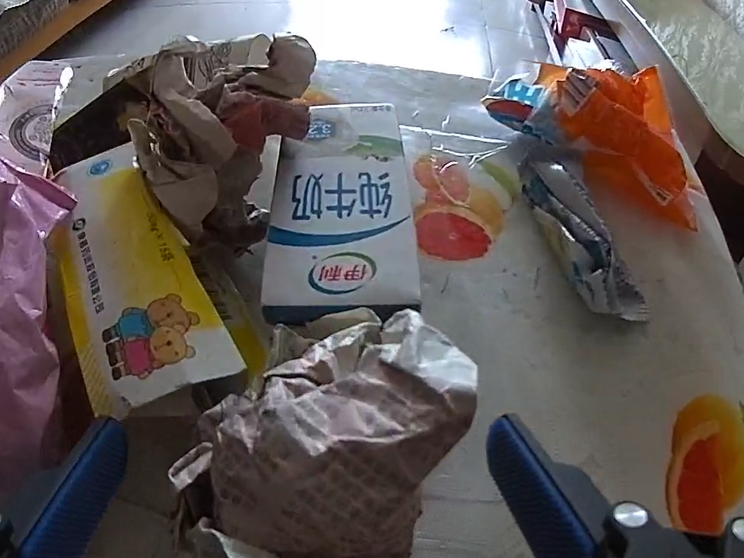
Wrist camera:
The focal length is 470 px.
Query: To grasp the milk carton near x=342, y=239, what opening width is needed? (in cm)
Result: Maybe 4.9 cm.
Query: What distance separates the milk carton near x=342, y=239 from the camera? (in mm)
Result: About 155 mm from the camera.
